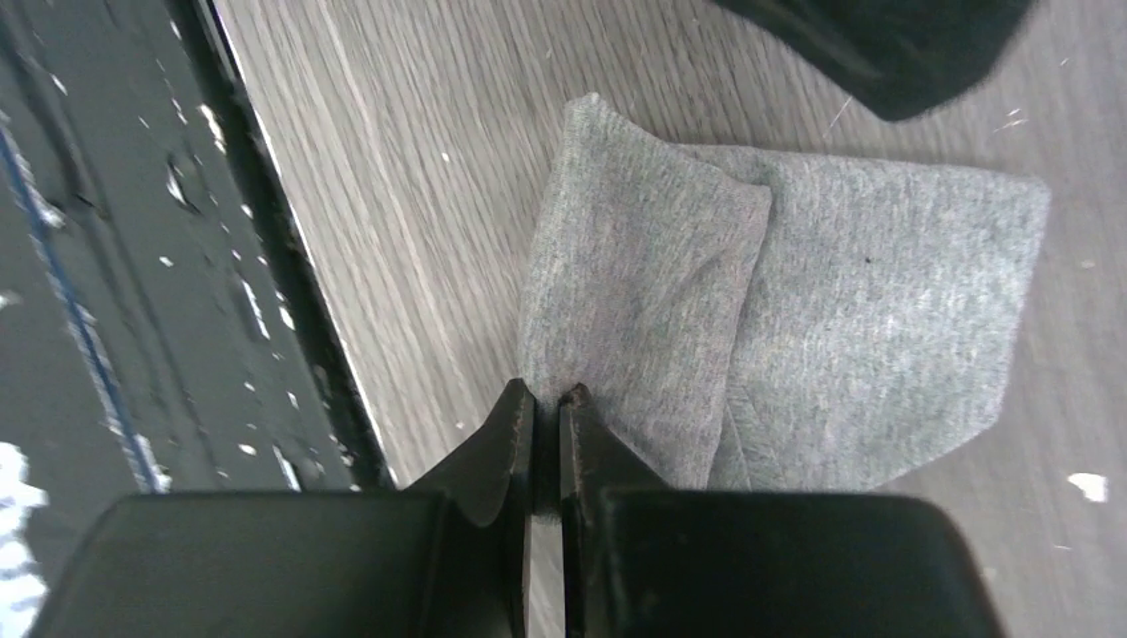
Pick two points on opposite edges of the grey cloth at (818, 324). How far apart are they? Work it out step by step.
Real size: about 13.2 cm
Endpoints: (531, 270), (1008, 361)
Apparent size = sqrt((1008 - 531)^2 + (361 - 270)^2) = 486 px
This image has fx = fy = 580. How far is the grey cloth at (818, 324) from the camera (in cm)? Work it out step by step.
Distance from the camera = focal length * real size / apparent size = 580 * 13.2 / 486 = 15.8 cm
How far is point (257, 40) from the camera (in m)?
0.16
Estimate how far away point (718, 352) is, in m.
0.15
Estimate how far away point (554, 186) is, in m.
0.15
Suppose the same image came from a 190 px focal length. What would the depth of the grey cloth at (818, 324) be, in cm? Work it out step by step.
Distance from the camera = focal length * real size / apparent size = 190 * 13.2 / 486 = 5.2 cm
